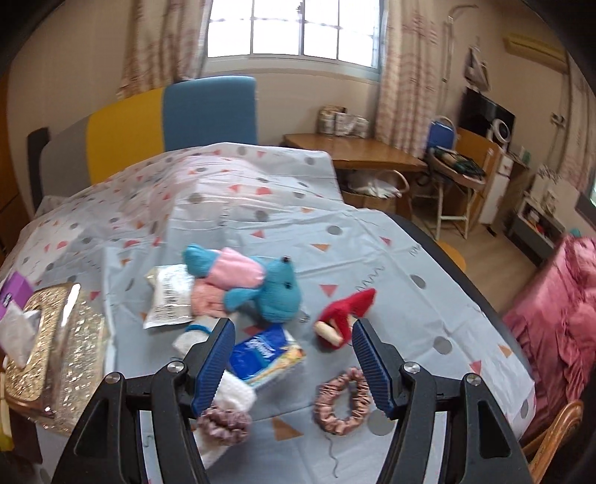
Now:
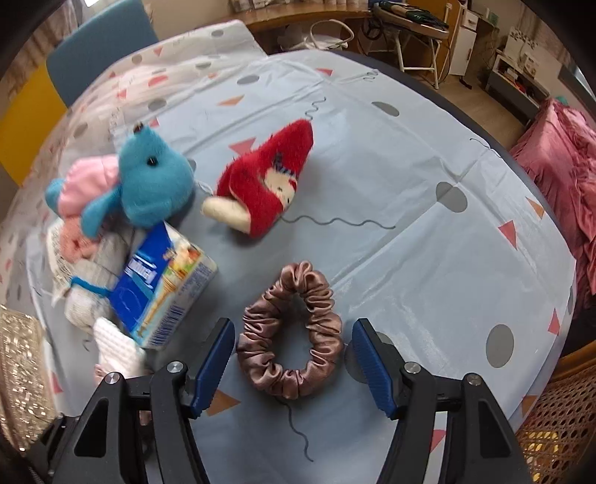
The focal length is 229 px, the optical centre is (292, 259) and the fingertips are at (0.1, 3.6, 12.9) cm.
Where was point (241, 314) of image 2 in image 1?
[318, 386]
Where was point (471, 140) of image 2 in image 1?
[467, 307]
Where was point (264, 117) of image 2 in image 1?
[343, 270]
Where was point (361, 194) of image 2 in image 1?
[392, 338]
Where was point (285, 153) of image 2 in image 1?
[359, 306]
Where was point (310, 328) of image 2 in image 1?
[355, 399]
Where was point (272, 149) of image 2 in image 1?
[355, 304]
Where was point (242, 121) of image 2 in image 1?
[329, 268]
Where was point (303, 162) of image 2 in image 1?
[365, 313]
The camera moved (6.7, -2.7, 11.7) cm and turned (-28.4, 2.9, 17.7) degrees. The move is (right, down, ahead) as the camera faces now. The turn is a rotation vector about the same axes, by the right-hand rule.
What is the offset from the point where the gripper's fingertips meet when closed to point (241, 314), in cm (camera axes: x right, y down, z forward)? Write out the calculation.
Match in image 1: (318, 386)
Lens distortion: too large to triangulate
Depth by eye ≈ 13.7 cm
Right of the camera ≈ -3.2 cm
Down from the camera ≈ 3.4 cm
From the fingertips = (right, down, depth) − fingertips = (-3.2, 3.4, 13.7) − (0.1, 3.6, 12.9) = (-3.3, -0.2, 0.8) cm
Between the fingers? maybe
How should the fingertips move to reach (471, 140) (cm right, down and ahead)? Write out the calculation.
Match in image 1: (467, 307)
Lens distortion: significant, but it mostly cancels in the depth
Corrected for the turn = (467, 307) rotated by (28.4, -2.9, -17.7) degrees = (451, 135)
Disparity in x = 451 − 471 = -20 px
Pixels from centre = 451 − 292 = 159 px
Depth = (focal length × move right − pixels from centre × move ahead) ÷ disparity = (229 × 6.7 − 159 × 11.7) ÷ (-20) = (1534.3 − 1860.3) ÷ (-20) = -326 ÷ (-20) = 16.3 cm
Right of the camera ≈ 19.1 cm
Down from the camera ≈ -12.7 cm
From the fingertips = (right, down, depth) − fingertips = (19.1, -12.7, 16.3) − (0.1, 3.6, 12.9) = (19.0, -16.3, 3.4) cm
Between the fingers? no
